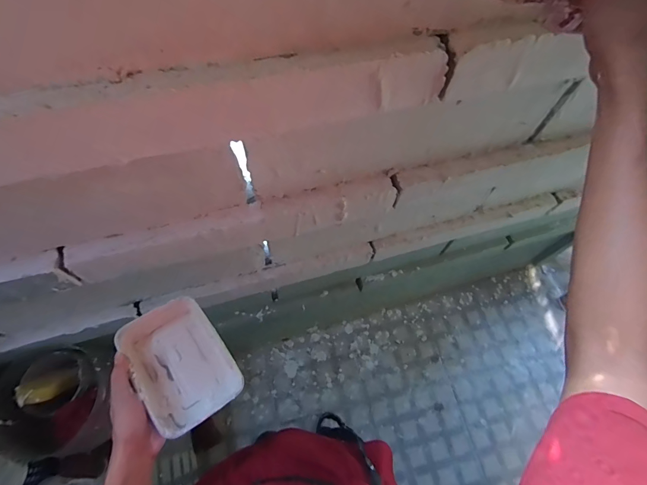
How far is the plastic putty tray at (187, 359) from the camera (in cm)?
46.5
